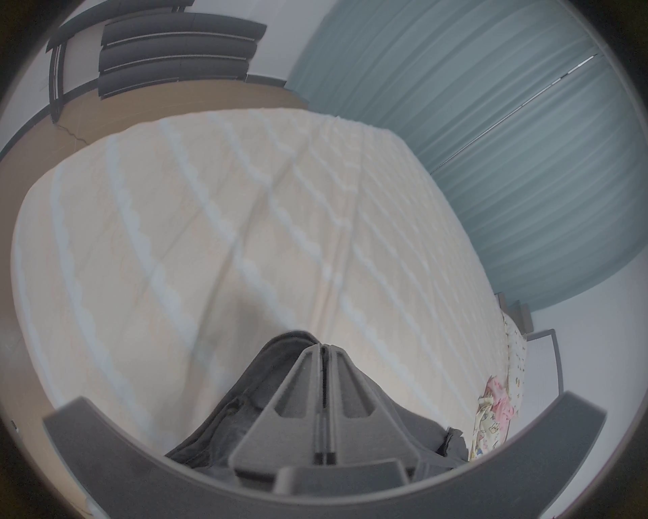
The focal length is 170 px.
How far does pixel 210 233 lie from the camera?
15.0cm

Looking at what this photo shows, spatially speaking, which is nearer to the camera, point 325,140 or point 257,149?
point 257,149

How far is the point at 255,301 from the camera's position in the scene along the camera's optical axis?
152mm

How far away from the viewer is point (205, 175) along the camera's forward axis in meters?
0.17

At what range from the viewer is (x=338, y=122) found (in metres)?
0.42

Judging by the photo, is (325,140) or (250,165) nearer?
(250,165)

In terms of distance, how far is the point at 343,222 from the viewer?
256 mm

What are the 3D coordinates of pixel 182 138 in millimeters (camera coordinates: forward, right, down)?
(153, -175, -151)

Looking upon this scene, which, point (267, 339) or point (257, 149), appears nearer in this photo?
point (267, 339)

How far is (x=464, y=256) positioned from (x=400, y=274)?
0.61m

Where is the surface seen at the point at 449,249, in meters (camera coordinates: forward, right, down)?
(0.530, 0.441, -0.035)

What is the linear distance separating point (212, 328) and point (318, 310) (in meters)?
0.10

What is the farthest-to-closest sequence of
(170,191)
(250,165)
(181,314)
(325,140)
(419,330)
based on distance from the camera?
1. (325,140)
2. (419,330)
3. (250,165)
4. (170,191)
5. (181,314)

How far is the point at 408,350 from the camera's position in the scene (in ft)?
0.77

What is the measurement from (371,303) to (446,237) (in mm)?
530

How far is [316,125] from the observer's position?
1.105 feet

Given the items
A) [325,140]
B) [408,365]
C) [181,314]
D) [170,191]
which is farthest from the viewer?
[325,140]

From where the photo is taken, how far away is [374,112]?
111.5 centimetres

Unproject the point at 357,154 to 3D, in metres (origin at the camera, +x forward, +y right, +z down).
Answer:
(0.384, 0.083, -0.255)

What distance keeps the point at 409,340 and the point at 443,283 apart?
0.23 metres

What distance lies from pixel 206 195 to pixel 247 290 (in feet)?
0.36

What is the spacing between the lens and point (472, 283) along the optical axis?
600 millimetres

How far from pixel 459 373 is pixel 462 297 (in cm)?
24.0
